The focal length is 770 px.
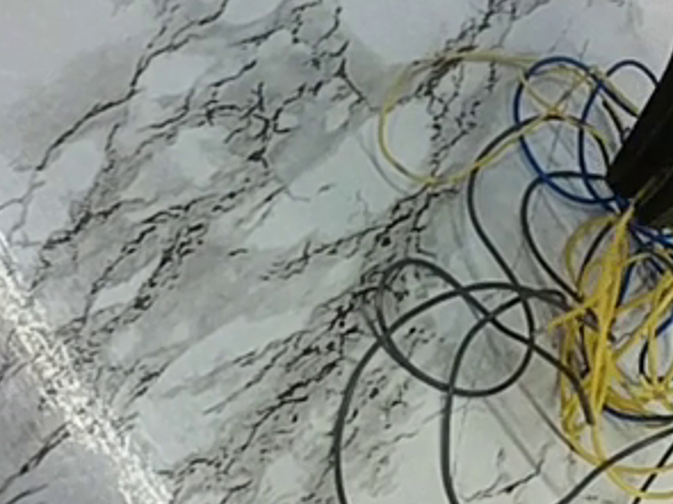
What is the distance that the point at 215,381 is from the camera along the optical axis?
0.198 m

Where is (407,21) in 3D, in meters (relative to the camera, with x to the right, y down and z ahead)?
(0.023, -0.078, 0.253)

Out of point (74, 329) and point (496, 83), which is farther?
point (496, 83)

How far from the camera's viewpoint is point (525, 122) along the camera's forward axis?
0.839ft

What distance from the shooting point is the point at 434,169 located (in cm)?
23.8

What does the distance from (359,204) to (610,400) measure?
0.101m

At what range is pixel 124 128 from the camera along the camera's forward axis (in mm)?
210

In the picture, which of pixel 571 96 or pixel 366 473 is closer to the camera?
pixel 366 473

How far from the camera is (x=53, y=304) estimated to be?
190mm

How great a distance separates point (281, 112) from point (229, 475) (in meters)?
0.105

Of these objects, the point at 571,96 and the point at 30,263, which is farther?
the point at 571,96

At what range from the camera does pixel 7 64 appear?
20.4cm

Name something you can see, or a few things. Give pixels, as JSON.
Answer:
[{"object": "yellow cable", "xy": [621, 324]}]

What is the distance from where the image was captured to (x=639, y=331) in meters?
0.242

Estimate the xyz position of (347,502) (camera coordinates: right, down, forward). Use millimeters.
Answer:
(2, 67, 199)

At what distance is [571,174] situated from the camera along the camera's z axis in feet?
0.837

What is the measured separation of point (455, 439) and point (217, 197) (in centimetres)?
9.5

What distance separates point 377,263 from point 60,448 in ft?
0.335
